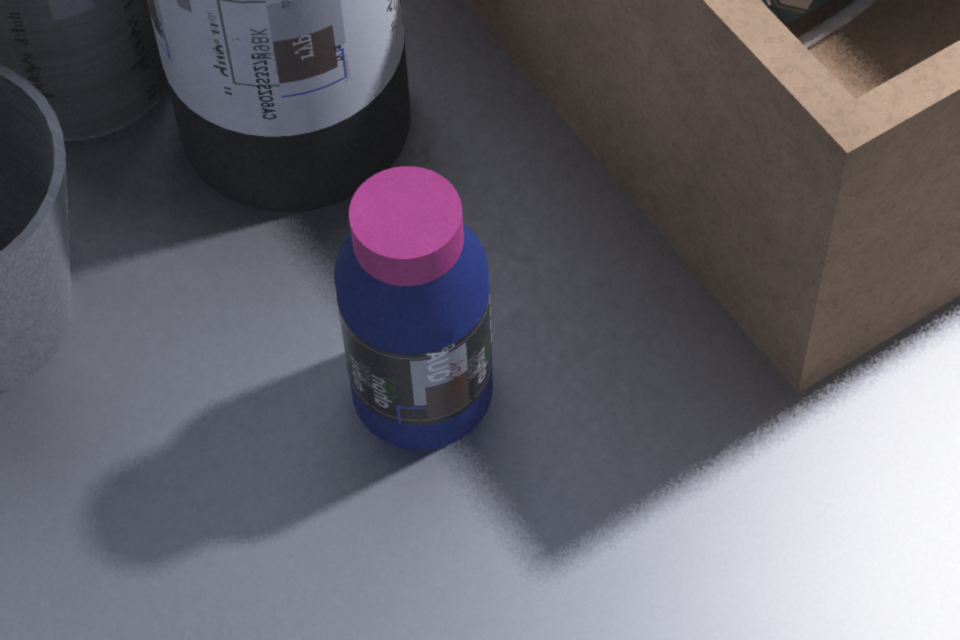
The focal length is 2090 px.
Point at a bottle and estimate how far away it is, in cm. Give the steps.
Position in the image: (414, 311)
Edge pixels: (340, 317), (489, 298)
Apparent span = √((489 - 340)² + (317 - 298)²) = 150 px
Actual span ≈ 4.1 cm
Depth = focal length × actual span / apparent span = 2090 × 4.1 / 150 = 57.1 cm
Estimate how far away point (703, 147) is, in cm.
59.9
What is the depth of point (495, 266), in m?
0.65
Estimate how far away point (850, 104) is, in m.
0.53
